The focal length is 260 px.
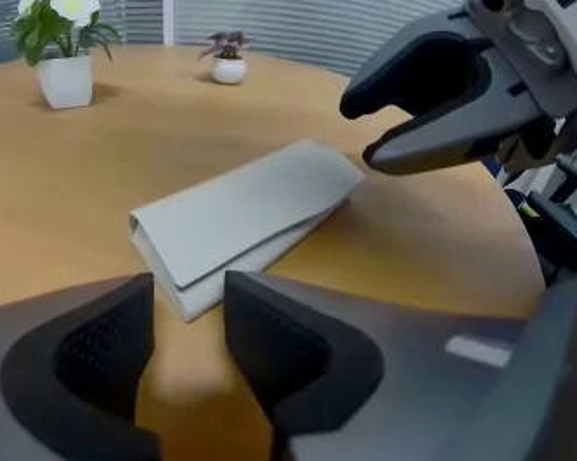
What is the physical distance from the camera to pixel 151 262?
0.424 feet

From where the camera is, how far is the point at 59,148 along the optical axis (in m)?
0.171

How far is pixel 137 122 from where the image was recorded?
0.771 feet

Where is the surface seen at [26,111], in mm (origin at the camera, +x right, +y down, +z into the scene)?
(-319, -131, 192)

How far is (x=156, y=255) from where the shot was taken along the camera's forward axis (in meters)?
0.124

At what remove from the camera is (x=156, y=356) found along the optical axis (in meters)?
0.107

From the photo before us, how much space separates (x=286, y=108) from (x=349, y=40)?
59.7 cm

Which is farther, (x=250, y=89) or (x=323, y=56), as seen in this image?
(x=323, y=56)

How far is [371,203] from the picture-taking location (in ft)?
0.751

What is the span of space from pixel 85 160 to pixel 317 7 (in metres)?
0.817

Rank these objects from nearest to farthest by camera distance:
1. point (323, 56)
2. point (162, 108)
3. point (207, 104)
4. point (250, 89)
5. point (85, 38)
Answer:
1. point (85, 38)
2. point (162, 108)
3. point (207, 104)
4. point (250, 89)
5. point (323, 56)

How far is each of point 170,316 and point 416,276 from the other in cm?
15.2

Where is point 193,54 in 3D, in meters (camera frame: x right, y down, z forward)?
(-0.221, -0.446, 0.534)

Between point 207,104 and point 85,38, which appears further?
point 207,104

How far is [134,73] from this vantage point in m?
0.352

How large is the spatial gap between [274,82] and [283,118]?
0.579 ft

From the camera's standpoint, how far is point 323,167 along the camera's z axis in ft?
0.660

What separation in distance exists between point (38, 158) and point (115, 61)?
420 millimetres

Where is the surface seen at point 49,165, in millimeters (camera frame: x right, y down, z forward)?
(-198, -43, 154)

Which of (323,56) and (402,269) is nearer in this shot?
(402,269)

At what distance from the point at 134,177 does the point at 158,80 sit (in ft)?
0.921

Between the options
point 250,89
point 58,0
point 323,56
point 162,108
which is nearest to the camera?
point 58,0

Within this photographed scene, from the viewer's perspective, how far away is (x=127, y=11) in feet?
1.698
